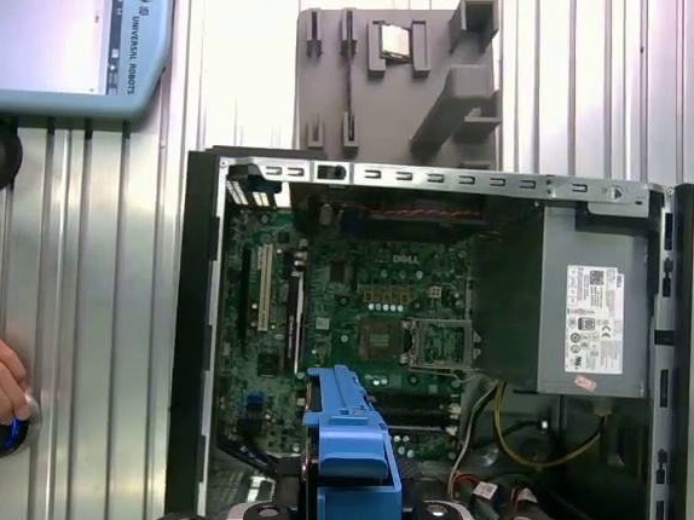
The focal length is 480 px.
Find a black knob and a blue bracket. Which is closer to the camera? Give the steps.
Black knob: pixel (5, 440), depth ≈ 45.4 cm
Blue bracket: pixel (359, 502), depth ≈ 12.1 cm
Comparison: 12.1 < 45.4
Closer: blue bracket
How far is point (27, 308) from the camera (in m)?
0.499
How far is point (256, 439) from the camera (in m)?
0.474
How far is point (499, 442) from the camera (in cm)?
45.6
